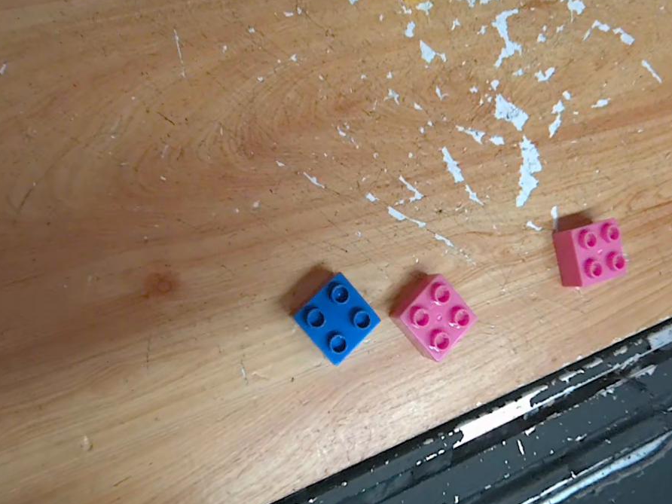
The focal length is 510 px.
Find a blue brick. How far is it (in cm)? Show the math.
Location: (337, 319)
Edge pixels: (314, 294), (360, 343)
Apparent size = sqrt((360 - 314)^2 + (343 - 294)^2) = 67 px
Actual size: about 3.2 cm
Distance from the camera = focal length * actual size / apparent size = 510 * 3.2 / 67 = 24.4 cm
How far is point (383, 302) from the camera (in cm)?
28.0
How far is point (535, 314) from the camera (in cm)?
30.8
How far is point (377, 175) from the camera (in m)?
0.28
